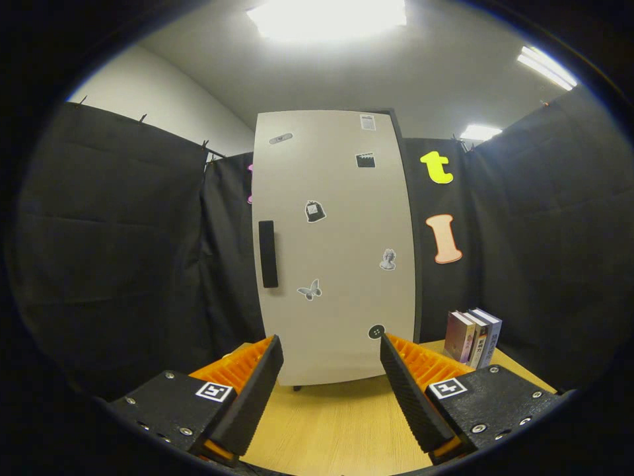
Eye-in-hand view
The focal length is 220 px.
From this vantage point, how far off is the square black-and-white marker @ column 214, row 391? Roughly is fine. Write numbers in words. six centimetres
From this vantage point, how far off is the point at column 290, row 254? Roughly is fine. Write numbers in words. twenty-eight centimetres
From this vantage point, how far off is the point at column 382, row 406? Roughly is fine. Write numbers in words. twenty-seven centimetres
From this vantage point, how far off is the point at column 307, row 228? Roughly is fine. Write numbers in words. twenty-nine centimetres
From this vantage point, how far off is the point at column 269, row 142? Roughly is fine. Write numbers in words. twenty-nine centimetres
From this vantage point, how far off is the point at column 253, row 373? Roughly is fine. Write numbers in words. nine centimetres
